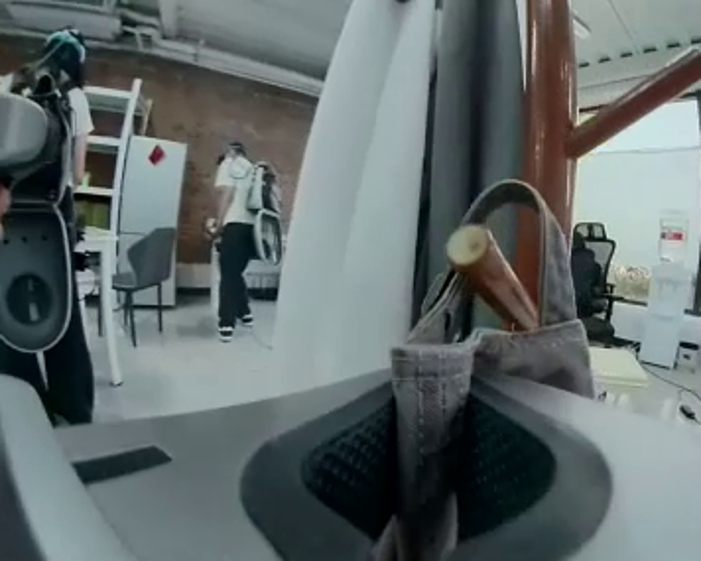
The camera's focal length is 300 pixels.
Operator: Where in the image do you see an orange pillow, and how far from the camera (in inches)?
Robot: Not found
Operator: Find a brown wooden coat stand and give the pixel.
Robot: <546, 38>
